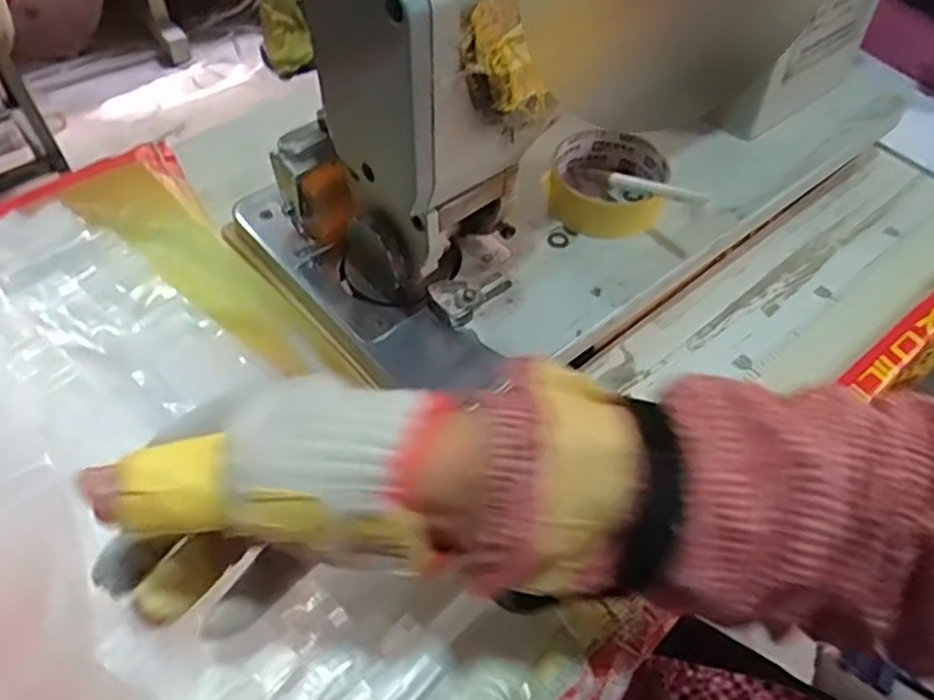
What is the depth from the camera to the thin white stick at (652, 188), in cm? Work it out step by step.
Opposite edges: (607, 179), (708, 202)
Real size across the line of sight ≈ 6.7 cm
Size in the image = √((708 - 607)² + (202 - 179)²) = 104 px
Focal length ≈ 720 px
Distance = focal length · real size / size in the image = 720 · 6.7 / 104 = 46.4 cm
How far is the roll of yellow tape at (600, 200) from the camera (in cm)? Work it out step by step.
Opposite edges: (545, 181), (669, 180)
Real size across the line of sight ≈ 8.7 cm
Size in the image = √((669 - 545)² + (181 - 180)²) = 124 px
Distance = focal length · real size / size in the image = 720 · 8.7 / 124 = 50.5 cm
